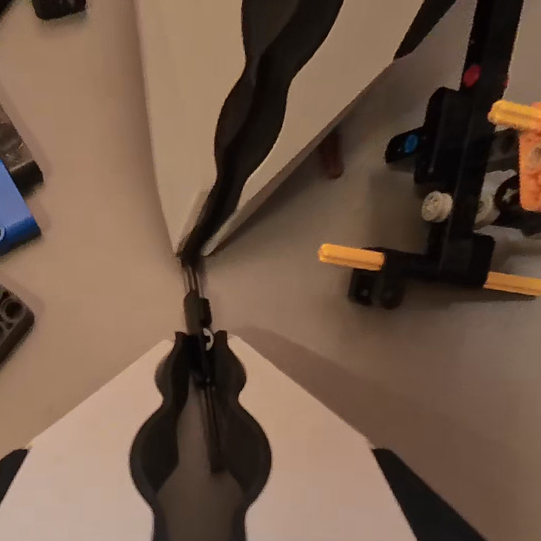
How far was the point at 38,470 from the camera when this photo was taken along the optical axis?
80 millimetres

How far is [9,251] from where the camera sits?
15.3cm

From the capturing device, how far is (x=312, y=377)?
0.155 meters

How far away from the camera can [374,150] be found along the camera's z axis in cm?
18.3

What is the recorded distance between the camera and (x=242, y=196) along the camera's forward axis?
0.471 ft

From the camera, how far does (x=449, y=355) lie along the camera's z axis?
16.4cm

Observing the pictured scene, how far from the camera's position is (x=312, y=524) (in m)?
0.074

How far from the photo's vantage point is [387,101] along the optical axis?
18.9 cm

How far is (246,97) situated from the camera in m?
0.172
